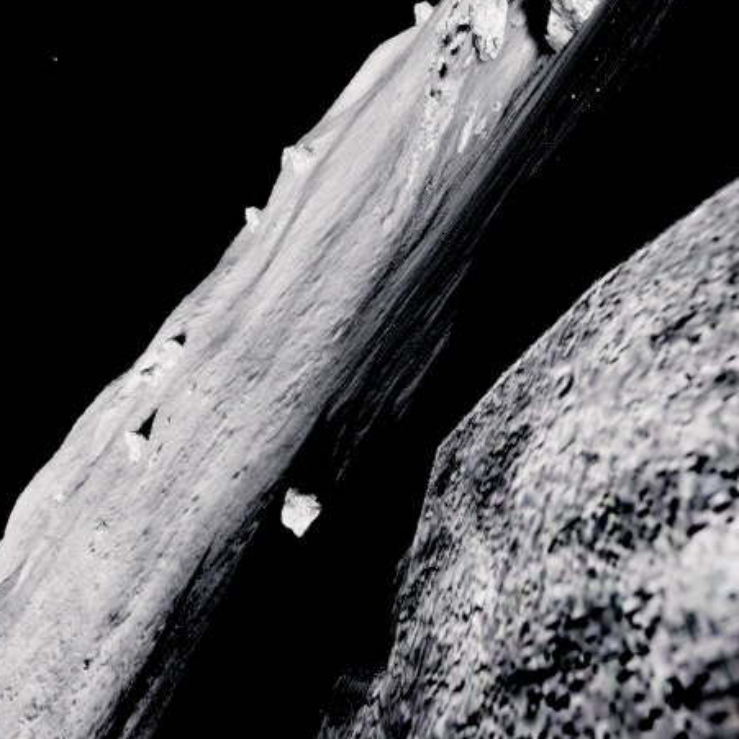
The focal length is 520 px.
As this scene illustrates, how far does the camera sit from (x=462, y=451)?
7.29 ft

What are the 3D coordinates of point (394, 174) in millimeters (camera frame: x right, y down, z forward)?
(1695, -11843, 32986)

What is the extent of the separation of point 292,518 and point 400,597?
18.7ft

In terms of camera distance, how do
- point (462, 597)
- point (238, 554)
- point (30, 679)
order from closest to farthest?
point (462, 597), point (238, 554), point (30, 679)

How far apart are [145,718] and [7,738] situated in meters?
40.7

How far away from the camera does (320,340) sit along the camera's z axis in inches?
1181

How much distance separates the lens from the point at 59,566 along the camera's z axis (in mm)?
56249

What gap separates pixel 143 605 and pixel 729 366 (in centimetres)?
3579

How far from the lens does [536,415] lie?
174 cm

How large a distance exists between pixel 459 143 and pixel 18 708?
52.7 m

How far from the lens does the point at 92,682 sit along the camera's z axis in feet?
107

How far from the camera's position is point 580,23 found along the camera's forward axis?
49.2 feet

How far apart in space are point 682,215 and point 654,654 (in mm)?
1323

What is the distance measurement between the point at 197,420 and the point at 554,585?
47.4m

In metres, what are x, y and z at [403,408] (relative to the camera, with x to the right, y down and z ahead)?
(0.47, 0.52, 6.72)

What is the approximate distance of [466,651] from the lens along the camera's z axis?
152cm

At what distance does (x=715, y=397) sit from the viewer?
1116 mm

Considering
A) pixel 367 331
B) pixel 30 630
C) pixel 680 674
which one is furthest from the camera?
pixel 30 630

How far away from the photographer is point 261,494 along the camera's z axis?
19.4 metres

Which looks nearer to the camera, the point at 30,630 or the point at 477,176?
the point at 477,176

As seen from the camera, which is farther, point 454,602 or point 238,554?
point 238,554

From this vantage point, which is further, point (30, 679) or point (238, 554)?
point (30, 679)

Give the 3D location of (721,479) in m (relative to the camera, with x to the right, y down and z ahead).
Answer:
(0.73, 0.23, 1.01)
